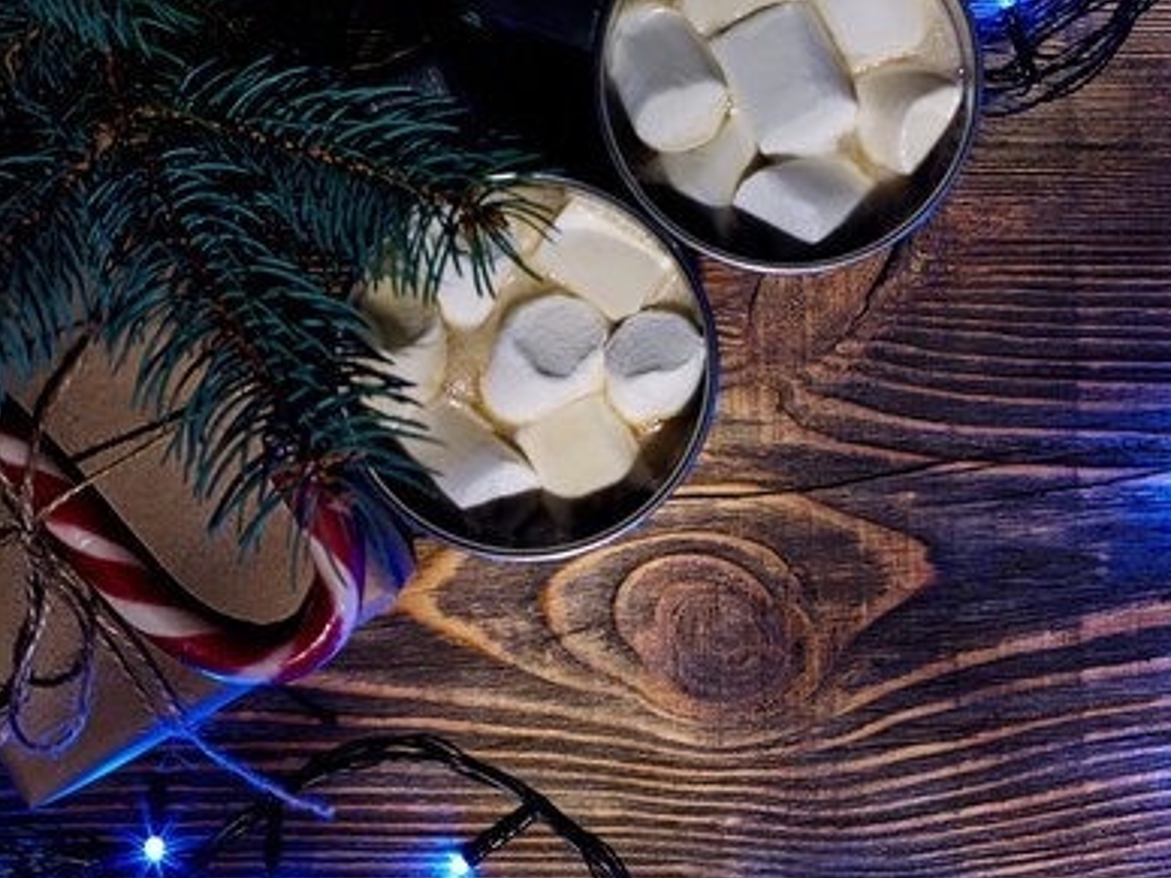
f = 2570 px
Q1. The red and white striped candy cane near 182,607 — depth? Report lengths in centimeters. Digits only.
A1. 57.4

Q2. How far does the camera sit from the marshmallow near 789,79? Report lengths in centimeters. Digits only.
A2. 58.0

